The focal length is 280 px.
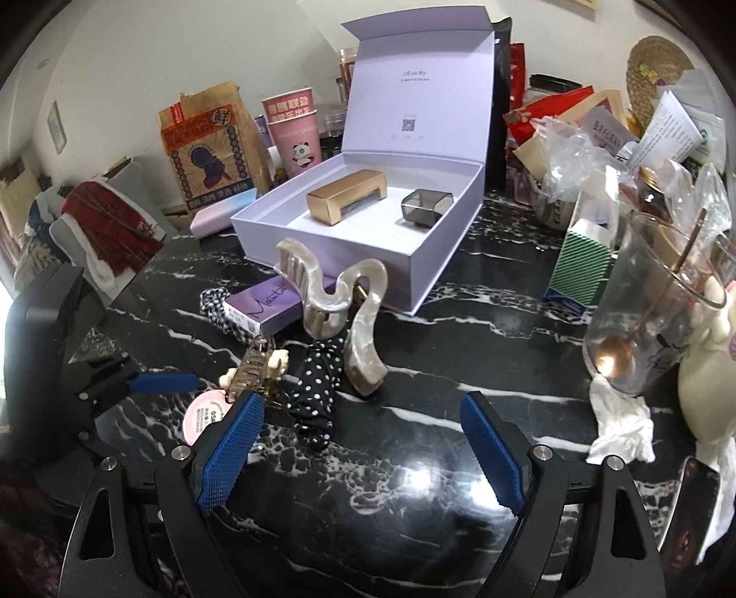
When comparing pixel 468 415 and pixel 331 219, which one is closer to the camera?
pixel 468 415

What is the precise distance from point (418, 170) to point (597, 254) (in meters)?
0.271

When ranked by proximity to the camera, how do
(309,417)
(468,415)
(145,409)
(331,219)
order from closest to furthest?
(468,415) < (309,417) < (145,409) < (331,219)

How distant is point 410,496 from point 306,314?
13.1cm

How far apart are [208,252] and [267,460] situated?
0.321 meters

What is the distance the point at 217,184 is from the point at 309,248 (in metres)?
0.319

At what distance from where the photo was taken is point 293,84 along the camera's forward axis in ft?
1.790

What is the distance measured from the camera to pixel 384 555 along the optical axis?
4.15 inches

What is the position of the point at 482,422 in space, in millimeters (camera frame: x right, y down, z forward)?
(42, 44, 89)

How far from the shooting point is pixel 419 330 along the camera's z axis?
0.707 feet

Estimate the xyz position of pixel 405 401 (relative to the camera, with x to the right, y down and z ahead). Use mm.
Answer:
(24, 66, 175)

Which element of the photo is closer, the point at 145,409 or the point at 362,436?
the point at 362,436

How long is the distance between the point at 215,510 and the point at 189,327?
18.9cm

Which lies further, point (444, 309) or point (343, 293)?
point (444, 309)

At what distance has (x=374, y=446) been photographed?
15.5cm

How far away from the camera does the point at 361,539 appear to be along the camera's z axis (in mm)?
114

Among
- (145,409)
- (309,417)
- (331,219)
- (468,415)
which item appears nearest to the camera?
(468,415)

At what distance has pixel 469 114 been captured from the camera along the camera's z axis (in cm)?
29.5

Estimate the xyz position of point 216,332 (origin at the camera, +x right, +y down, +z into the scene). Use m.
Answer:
(-0.145, 0.031, 0.244)

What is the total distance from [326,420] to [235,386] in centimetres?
5.9

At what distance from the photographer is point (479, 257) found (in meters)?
0.270

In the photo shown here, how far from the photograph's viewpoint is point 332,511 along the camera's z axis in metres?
0.128

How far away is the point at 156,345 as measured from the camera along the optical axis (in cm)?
24.2
